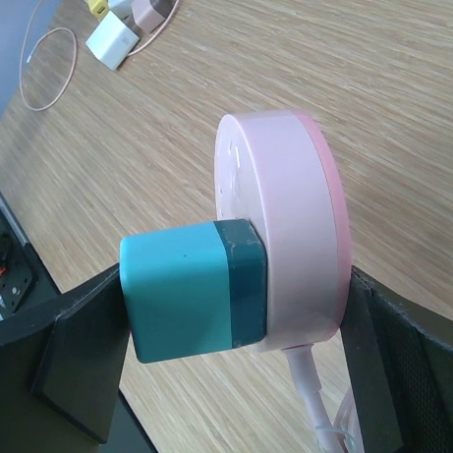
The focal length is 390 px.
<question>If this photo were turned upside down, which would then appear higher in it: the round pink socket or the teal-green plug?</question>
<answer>the teal-green plug</answer>
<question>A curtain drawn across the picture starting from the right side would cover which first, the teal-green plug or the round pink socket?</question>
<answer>the round pink socket</answer>
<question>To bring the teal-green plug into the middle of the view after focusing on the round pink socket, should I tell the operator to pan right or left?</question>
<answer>left</answer>
